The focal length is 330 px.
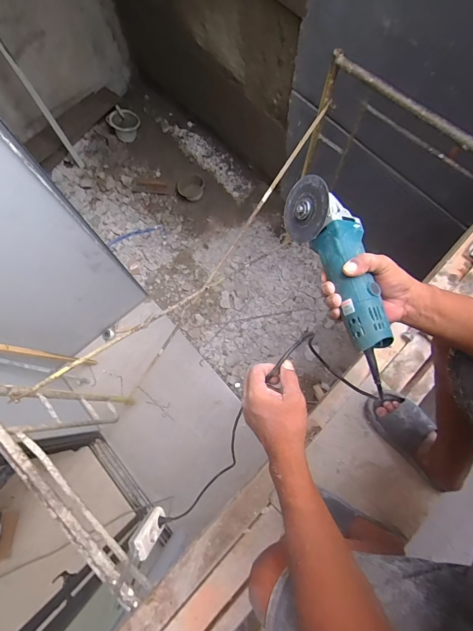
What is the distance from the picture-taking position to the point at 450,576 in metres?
0.436

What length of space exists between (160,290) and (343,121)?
189.1 centimetres

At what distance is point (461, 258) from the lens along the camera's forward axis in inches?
41.19

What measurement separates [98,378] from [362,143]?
246.2cm

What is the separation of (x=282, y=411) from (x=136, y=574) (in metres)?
0.841

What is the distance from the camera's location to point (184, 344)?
2.688 m

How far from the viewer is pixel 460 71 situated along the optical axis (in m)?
1.121

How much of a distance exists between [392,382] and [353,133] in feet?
4.662

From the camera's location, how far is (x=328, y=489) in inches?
32.54

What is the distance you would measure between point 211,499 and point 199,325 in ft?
4.307

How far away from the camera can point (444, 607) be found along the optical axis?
1.310 ft

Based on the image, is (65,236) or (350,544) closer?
(350,544)

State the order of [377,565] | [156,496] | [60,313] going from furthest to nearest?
[156,496], [60,313], [377,565]

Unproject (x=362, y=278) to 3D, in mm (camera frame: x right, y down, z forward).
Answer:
(177, -52, 461)

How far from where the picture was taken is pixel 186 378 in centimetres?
266.2

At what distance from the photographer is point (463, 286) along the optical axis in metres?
1.023

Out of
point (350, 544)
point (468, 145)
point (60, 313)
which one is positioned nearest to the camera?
point (350, 544)

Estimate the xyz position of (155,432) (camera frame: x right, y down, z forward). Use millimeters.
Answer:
(-624, 909, 2527)

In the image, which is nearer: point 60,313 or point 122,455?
point 60,313

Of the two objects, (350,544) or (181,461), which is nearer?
(350,544)

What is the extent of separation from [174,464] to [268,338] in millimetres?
1224

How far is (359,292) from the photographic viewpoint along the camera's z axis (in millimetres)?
457

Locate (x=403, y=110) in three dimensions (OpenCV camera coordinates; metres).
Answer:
(0.693, -0.849, 1.354)
